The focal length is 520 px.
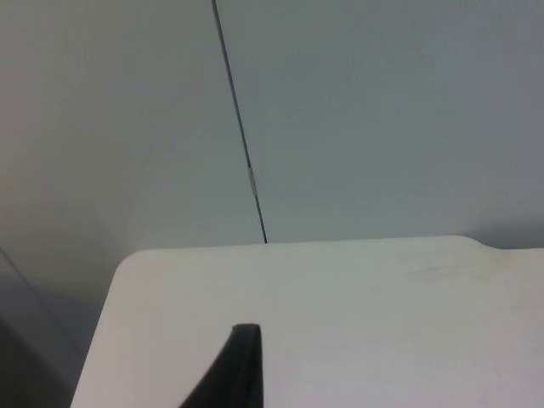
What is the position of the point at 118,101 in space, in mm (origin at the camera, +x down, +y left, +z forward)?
(-124, 173, 579)

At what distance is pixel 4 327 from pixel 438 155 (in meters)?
0.823

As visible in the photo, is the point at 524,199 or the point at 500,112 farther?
the point at 524,199

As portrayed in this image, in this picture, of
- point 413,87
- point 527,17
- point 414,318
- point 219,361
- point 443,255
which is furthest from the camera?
point 443,255

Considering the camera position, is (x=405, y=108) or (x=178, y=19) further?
(x=405, y=108)

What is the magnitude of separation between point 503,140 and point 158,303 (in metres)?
0.477

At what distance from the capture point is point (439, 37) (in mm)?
512

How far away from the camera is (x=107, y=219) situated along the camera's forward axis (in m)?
0.730

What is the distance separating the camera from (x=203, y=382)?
0.088 meters

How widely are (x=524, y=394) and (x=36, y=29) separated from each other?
623 mm

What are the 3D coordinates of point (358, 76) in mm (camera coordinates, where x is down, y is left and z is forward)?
(-143, -86, 545)

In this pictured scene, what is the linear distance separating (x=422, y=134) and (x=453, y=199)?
0.123 metres

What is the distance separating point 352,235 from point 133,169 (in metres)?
0.310

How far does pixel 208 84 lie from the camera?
1.828 ft

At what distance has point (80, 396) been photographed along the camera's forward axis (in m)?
0.615

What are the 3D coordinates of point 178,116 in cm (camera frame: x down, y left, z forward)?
(-10.9, 11.0, 59.1)

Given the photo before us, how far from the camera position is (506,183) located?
2.151ft

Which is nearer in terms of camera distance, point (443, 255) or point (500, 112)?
point (500, 112)

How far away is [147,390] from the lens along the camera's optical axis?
0.610 metres

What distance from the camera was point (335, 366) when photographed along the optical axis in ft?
1.980

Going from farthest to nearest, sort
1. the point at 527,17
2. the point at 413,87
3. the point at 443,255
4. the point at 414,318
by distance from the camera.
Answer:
the point at 443,255 → the point at 414,318 → the point at 413,87 → the point at 527,17

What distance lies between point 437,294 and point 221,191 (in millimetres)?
304

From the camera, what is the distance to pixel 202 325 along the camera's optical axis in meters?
0.668
